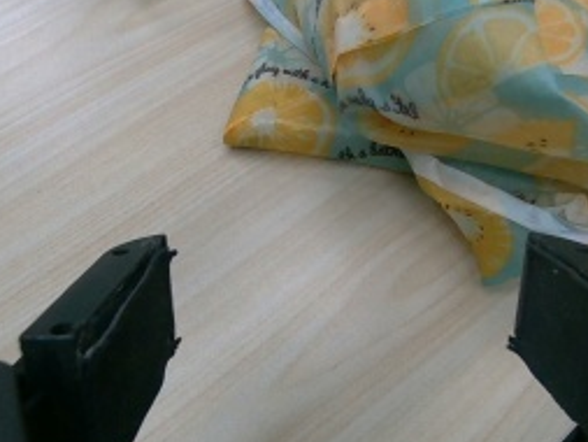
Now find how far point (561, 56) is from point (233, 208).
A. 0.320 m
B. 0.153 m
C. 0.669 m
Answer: B
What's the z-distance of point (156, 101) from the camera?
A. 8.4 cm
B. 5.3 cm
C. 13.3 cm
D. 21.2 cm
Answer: D
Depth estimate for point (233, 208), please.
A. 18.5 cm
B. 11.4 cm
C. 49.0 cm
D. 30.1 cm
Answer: A
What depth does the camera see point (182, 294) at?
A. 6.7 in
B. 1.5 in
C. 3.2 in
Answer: A
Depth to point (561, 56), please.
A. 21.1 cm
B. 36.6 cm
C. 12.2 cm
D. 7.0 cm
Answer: A
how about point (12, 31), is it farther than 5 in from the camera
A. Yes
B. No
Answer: A
